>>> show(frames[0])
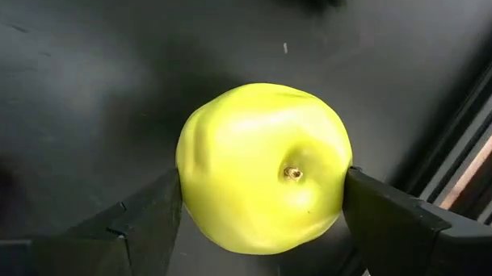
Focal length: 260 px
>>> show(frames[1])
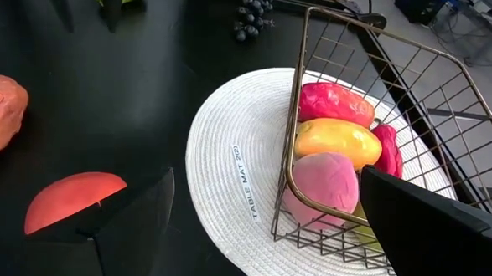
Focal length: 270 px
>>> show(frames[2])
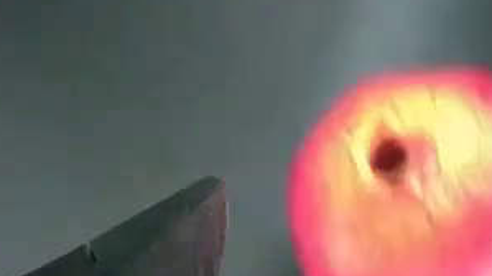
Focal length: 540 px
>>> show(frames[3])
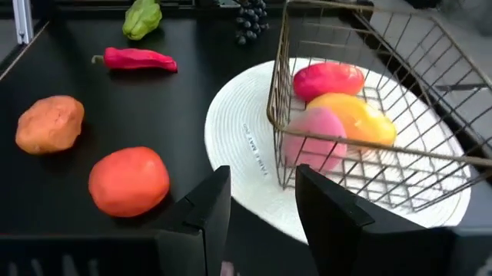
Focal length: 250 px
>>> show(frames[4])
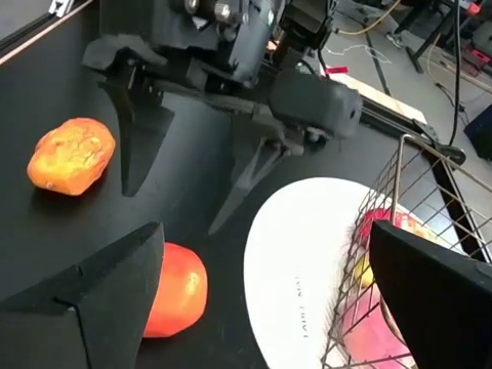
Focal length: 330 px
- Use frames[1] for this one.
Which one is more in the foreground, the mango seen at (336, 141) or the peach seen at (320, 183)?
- From the camera's viewpoint, the closer of the mango seen at (336, 141) and the peach seen at (320, 183) is the peach.
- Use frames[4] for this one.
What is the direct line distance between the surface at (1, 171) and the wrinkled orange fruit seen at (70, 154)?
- distance from the surface at (1, 171) to the wrinkled orange fruit seen at (70, 154) is roughly 3.0 inches
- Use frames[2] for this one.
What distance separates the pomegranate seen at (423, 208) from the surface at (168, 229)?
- From the pomegranate seen at (423, 208) to the surface at (168, 229) it is 2.5 inches.
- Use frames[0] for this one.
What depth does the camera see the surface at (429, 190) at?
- Along the camera's viewing axis, the surface at (429, 190) is 7.0 inches out.
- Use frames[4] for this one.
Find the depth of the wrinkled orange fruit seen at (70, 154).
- Along the camera's viewing axis, the wrinkled orange fruit seen at (70, 154) is 11.4 inches out.
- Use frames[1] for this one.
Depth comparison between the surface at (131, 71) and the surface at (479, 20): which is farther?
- Comparing the surface at (479, 20) and the surface at (131, 71), the more distant object is the surface at (479, 20).
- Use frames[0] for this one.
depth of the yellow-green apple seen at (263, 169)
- The camera is separated from the yellow-green apple seen at (263, 169) by 3.7 inches.
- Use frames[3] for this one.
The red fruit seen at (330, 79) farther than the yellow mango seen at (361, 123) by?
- Taking the yellow mango seen at (361, 123) as the reference, the red fruit seen at (330, 79) is farther away by 2.1 inches.
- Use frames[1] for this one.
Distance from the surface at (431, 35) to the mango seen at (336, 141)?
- The straight-line distance between the mango seen at (336, 141) and the surface at (431, 35) is 135.2 inches.
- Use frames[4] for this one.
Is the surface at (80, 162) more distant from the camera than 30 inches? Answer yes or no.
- No
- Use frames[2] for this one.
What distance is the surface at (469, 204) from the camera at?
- Measured from the camera, the surface at (469, 204) is 4.6 inches away.
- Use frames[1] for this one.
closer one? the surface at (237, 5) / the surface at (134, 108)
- Between the surface at (237, 5) and the surface at (134, 108), the one more in the foreground is the surface at (134, 108).
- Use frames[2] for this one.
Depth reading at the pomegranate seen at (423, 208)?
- Along the camera's viewing axis, the pomegranate seen at (423, 208) is 4.7 inches out.
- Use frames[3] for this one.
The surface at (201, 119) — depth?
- The camera sees the surface at (201, 119) at a depth of 14.8 inches.
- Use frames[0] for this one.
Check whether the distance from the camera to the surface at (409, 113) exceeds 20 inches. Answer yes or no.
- No
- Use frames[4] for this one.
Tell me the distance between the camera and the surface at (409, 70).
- Relative to the camera, the surface at (409, 70) sits at a depth of 150.6 inches.
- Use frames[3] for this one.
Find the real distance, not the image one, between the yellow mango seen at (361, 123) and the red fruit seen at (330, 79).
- The Euclidean distance from the yellow mango seen at (361, 123) to the red fruit seen at (330, 79) measures 3.6 inches.
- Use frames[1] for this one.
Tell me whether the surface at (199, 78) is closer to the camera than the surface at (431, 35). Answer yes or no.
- Yes
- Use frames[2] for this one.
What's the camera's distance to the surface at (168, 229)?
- The distance from the camera to the surface at (168, 229) is 3.3 inches.
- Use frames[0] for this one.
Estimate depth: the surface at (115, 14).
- The z-distance from the camera to the surface at (115, 14) is 5.6 inches.
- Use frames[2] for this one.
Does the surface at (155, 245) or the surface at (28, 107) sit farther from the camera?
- Between the surface at (155, 245) and the surface at (28, 107), the object deeper in the scene is the surface at (28, 107).
